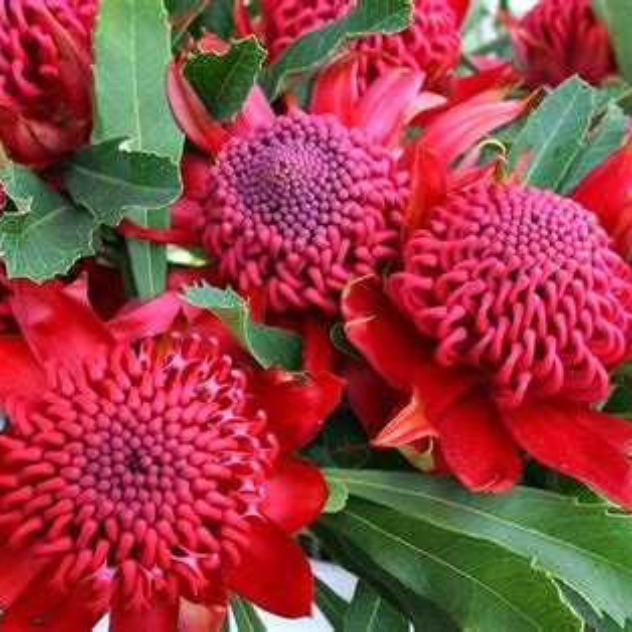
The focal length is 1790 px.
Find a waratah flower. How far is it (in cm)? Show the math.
Location: (314, 180)
Edge pixels: (198, 236), (520, 103)
Span in the image = sqrt((520 - 198)^2 + (236 - 103)^2) = 348 px
Actual span: about 12.1 cm
Depth = focal length * actual span / span in the image = 1790 * 12.1 / 348 = 62.2 cm
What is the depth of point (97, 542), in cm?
54.5
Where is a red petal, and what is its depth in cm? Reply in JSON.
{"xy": [576, 447], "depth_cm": 58.8}
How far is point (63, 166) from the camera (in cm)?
65.8
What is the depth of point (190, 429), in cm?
55.8
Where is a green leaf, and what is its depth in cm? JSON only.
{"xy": [548, 538], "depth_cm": 59.7}
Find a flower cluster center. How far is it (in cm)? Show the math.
Location: (137, 469)
Edge pixels: (33, 558), (244, 381)
Span in the image = sqrt((244 - 33)^2 + (558 - 381)^2) = 275 px
Actual span: about 8.5 cm
Depth = focal length * actual span / span in the image = 1790 * 8.5 / 275 = 55.3 cm
